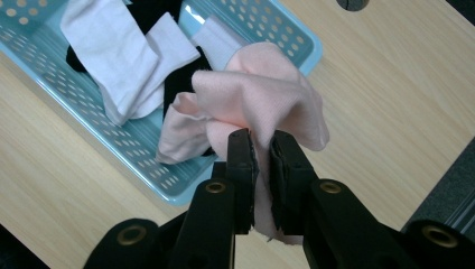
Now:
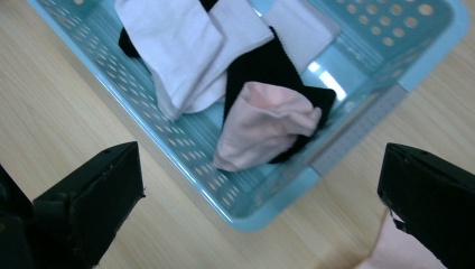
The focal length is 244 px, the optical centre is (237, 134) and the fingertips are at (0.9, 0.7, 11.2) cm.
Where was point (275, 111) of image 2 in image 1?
[195, 115]
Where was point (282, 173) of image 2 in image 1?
[211, 162]
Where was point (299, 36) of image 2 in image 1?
[222, 53]
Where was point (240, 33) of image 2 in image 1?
[173, 52]
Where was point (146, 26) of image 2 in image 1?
[91, 45]
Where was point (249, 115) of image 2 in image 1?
[177, 119]
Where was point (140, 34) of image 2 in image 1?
[86, 52]
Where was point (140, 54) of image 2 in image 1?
[87, 69]
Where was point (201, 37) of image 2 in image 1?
[140, 56]
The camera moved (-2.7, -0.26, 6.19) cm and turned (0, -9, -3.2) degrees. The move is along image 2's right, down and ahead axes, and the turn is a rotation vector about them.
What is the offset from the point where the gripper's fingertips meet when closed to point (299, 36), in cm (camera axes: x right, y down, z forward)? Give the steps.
Same point in image 1: (222, 53)
Lens distortion: small
With the camera's turn undone = (222, 53) rotated by (0, 9, 3.2) degrees = (265, 53)
Shift in x = 265 - 299 = -34 px
Pixels from centre = 265 - 237 = 28 px
Depth = (focal length * move right - pixels from centre * move ahead) / shift = (244 * (-2.7) - 28 * 6.19) / (-34) = (-658.8 - 173.32) / (-34) = -832.12 / (-34) = 24.5 cm
Right of the camera = (x - centre x) * depth / focal length = (299 - 237) * 24.5 / 244 = 6.2 cm
Down from the camera = (y - centre y) * depth / focal length = (36 - 134) * 24.5 / 244 = -9.8 cm
From the fingertips = (right, down, depth) - fingertips = (6.2, -9.8, 24.5) - (0.9, 0.7, 11.2) = (5.3, -10.5, 13.3) cm
Is that point where the fingertips would close? no
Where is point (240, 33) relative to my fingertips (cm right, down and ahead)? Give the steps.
Same point in image 1: (173, 52)
Lens distortion: small
With the camera's turn undone = (173, 52) rotated by (0, 9, 3.2) degrees = (217, 52)
Shift in x = 217 - 240 = -23 px
Pixels from centre = 217 - 237 = -20 px
Depth = (focal length * move right - pixels from centre * move ahead) / shift = (244 * (-2.7) - (-20) * 6.19) / (-23) = (-658.8 - (-123.8)) / (-23) = -535 / (-23) = 23.3 cm
Right of the camera = (x - centre x) * depth / focal length = (240 - 237) * 23.3 / 244 = 0.3 cm
Down from the camera = (y - centre y) * depth / focal length = (33 - 134) * 23.3 / 244 = -9.6 cm
From the fingertips = (right, down, depth) - fingertips = (0.3, -9.6, 23.3) - (0.9, 0.7, 11.2) = (-0.6, -10.3, 12.1) cm
Is that point where the fingertips would close? no
